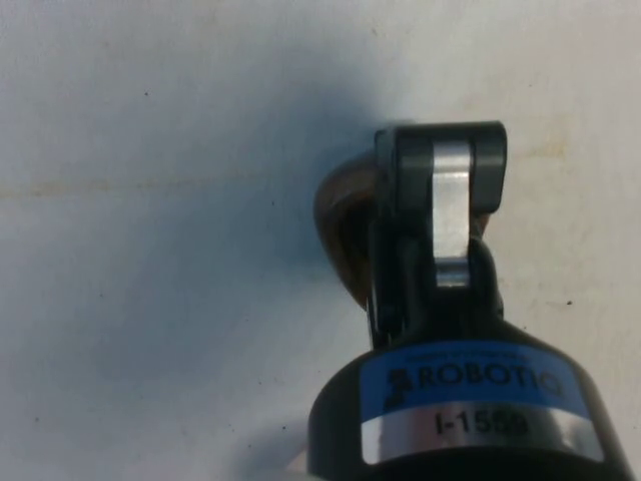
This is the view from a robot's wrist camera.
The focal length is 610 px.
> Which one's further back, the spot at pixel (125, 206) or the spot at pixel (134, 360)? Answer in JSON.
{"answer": "spot at pixel (134, 360)"}
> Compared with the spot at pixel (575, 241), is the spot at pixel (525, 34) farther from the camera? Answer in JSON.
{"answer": false}
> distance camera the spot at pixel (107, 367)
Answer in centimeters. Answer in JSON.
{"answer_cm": 33.5}
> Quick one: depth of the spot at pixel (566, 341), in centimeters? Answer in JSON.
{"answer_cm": 35.7}
